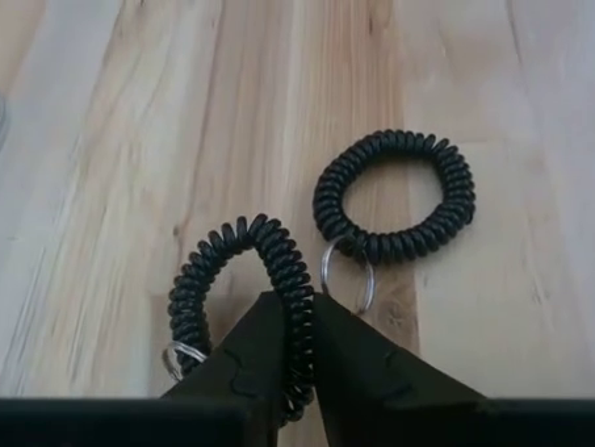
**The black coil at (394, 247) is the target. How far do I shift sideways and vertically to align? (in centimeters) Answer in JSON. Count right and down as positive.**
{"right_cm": 3.1, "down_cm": -1.0}

